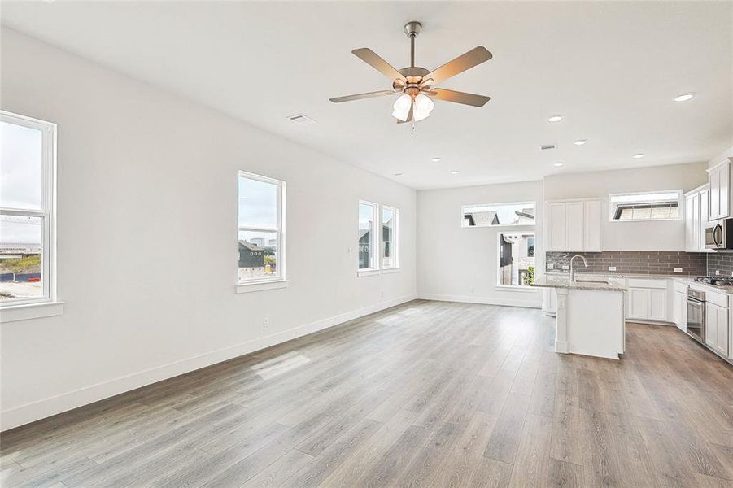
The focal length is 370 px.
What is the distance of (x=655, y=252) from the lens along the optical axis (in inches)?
268

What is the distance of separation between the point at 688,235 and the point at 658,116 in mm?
3366

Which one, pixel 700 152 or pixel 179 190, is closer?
pixel 179 190

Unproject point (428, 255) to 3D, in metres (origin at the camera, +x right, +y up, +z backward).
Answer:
(1.57, -0.30, -9.44)

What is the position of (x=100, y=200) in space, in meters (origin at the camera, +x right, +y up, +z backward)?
(-2.32, 0.38, -3.23)

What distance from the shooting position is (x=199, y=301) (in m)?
4.07

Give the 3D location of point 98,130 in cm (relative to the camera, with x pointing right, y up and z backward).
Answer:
(-233, 99, -323)

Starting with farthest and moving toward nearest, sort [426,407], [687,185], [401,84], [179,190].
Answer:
[687,185], [179,190], [426,407], [401,84]

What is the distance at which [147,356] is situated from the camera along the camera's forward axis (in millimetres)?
3572

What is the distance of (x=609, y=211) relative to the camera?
712 centimetres

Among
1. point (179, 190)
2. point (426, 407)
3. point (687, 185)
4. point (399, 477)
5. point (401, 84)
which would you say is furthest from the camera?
point (687, 185)

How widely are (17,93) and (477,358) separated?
197 inches

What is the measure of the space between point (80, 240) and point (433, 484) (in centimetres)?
326

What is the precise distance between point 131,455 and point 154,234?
6.57ft

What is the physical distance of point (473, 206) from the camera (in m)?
8.95

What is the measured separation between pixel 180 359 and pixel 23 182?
2074 mm

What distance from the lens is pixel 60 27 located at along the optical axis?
105 inches

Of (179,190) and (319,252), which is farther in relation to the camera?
(319,252)

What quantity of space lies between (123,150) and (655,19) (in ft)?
14.1

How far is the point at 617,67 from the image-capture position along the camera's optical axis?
3.12 meters

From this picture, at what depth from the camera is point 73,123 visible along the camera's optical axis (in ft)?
10.0

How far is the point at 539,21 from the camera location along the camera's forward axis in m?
2.51

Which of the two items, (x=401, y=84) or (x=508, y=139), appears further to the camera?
(x=508, y=139)
